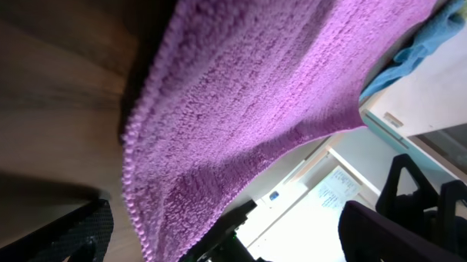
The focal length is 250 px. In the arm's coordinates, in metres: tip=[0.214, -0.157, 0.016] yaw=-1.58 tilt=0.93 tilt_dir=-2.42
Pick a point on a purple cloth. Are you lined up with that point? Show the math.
Purple cloth: at (271, 50)
Spot straight below the gripper: (179, 163)
Error right in the picture ~ 0.049 m
Error up in the picture ~ 0.031 m
Picture right, in the arm's axes = (cos(yaw), sin(yaw)) = (cos(-1.58), sin(-1.58)) = (-0.009, -1.000)
Picture up, in the arm's axes = (-sin(yaw), cos(yaw)) = (1.000, -0.009)
Move = error right * picture right + error up * picture up = 0.049 * (-0.009, -1.000) + 0.031 * (1.000, -0.009) = (0.031, -0.049) m
Target = tip + move = (0.214, -0.157) + (0.031, -0.049) = (0.245, -0.206) m
Length of the move = sqrt(0.031**2 + (-0.049)**2) = 0.058 m
Lined up (within 0.02 m)? 0.058 >= 0.02, so no
